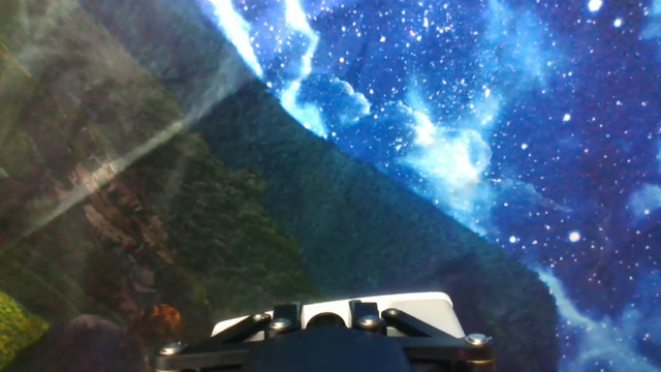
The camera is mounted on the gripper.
Q: For this image, determine the depth of the spot at pixel 12,257. (in millimeters) A rough figure will do. Just the number.
A: 311
Q: depth of the spot at pixel 119,25
(in millimeters) A rough figure will do. Just the number.
A: 262
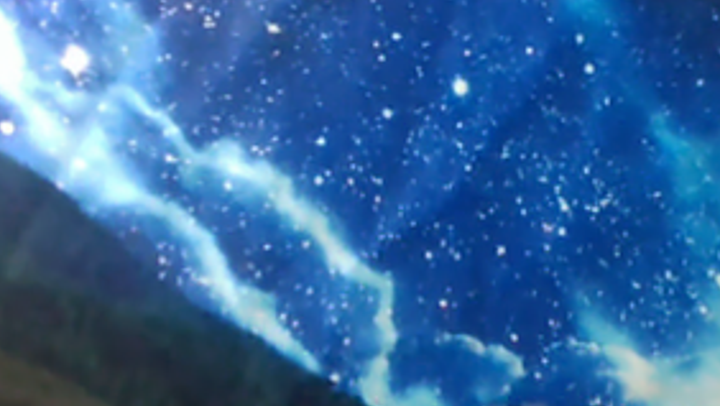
Q: For this image, determine the depth of the spot at pixel 504,57. (in millimeters) A rough figure will do. Just the number.
A: 348
Q: depth of the spot at pixel 269,238
(in millimeters) A rough figure will do. Just the number.
A: 381
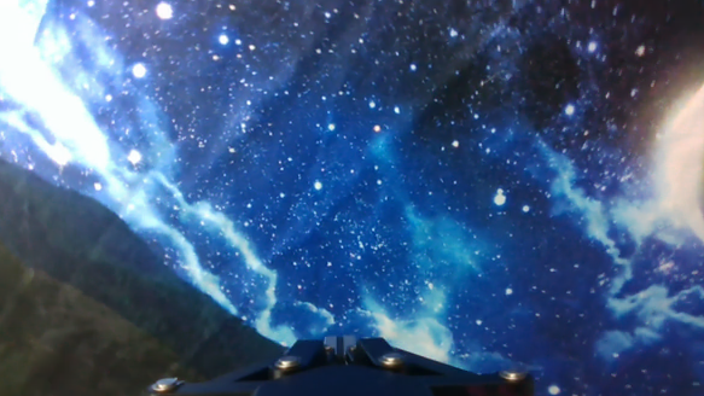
Q: For this image, determine the depth of the spot at pixel 231,95. (in millimeters) A rough figure will do. Just the number.
A: 342
Q: depth of the spot at pixel 350,156
(in millimeters) A rough figure will do. Just the number.
A: 352
